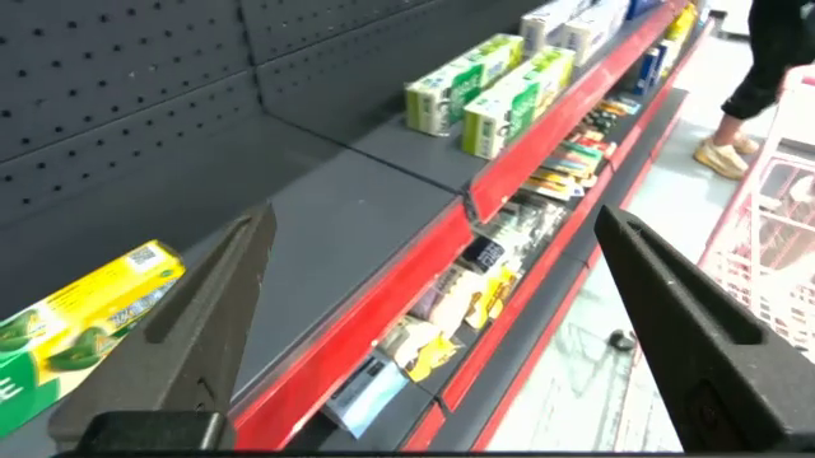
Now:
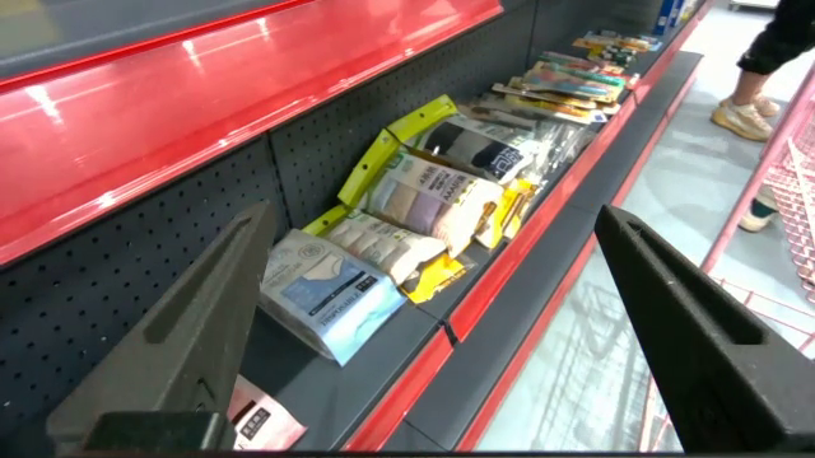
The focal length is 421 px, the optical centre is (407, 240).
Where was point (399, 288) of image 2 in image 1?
[402, 370]
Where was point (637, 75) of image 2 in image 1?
[614, 145]
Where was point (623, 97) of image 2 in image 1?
[600, 168]
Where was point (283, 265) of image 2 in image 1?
hidden
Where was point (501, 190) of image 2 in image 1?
[485, 281]
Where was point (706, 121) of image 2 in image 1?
[688, 158]
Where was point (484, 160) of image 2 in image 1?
[472, 255]
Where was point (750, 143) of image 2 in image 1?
[727, 181]
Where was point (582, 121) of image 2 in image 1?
[561, 197]
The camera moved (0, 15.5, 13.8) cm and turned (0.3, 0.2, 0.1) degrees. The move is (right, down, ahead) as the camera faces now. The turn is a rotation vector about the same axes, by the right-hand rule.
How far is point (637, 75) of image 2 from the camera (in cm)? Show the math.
Same point in image 1: (614, 145)
Lens distortion: small
Corrected for the turn = (614, 145) rotated by (-0.3, -0.2, -0.1) degrees = (612, 147)
Disparity in y = 147 − 75 = 72 px
Pixels from centre = 147 − 240 = -93 px
Depth = (focal length × move down − pixels from centre × move ahead) / disparity = (421 × 15.5 − (-93) × 13.8) / 72 = (6525.5 − (-1283.4)) / 72 = 7808.9 / 72 = 108.5 cm
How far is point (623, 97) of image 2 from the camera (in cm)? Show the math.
Same point in image 1: (600, 168)
Lens distortion: small
Corrected for the turn = (600, 168) rotated by (-0.3, -0.2, -0.1) degrees = (598, 170)
Disparity in y = 170 − 97 = 73 px
Pixels from centre = 170 − 240 = -70 px
Depth = (focal length × move down − pixels from centre × move ahead) / disparity = (421 × 15.5 − (-70) × 13.8) / 73 = (6525.5 − (-966)) / 73 = 7491.5 / 73 = 102.6 cm
